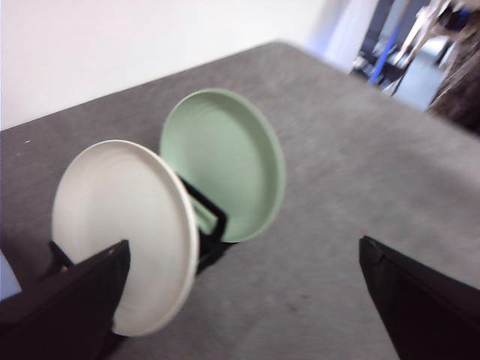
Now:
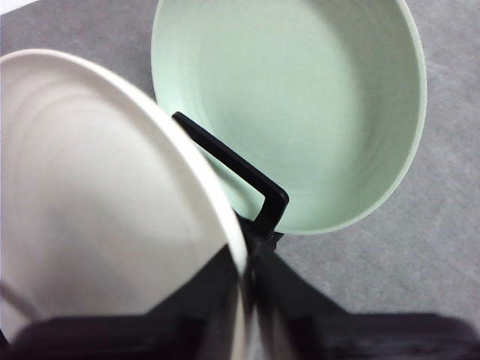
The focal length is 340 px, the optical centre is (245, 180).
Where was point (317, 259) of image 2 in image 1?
[250, 263]
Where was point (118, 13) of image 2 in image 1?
[140, 112]
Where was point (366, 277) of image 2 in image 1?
[278, 275]
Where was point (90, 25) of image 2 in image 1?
[121, 118]
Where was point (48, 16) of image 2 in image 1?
[94, 111]
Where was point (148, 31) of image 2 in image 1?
[159, 124]
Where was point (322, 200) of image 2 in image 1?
[248, 222]
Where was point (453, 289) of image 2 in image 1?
[331, 285]
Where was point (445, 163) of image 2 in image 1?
[338, 214]
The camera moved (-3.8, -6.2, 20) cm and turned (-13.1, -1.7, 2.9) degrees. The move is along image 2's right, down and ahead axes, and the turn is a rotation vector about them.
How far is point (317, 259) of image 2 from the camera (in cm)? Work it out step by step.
Match in image 1: (250, 263)
Lens distortion: small
Without the rotation = (250, 263) rotated by (13.1, 1.7, -2.9) degrees = (262, 183)
Shift in y = 183 - 259 = -76 px
Pixels from centre = 183 - 180 = 3 px
Depth = (focal length × move down - pixels from centre × move ahead) / shift = (340 × (-6.2) - 3 × 20) / (-76) = (-2108 - 60) / (-76) = -2168 / (-76) = 28.5 cm
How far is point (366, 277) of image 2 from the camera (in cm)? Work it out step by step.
Match in image 1: (278, 275)
Lens distortion: small
Without the rotation = (278, 275) rotated by (13.1, 1.7, -2.9) degrees = (290, 193)
Shift in y = 193 - 277 = -84 px
Pixels from centre = 193 - 180 = 13 px
Depth = (focal length × move down - pixels from centre × move ahead) / shift = (340 × (-6.2) - 13 × 20) / (-84) = (-2108 - 260) / (-84) = -2368 / (-84) = 28.2 cm
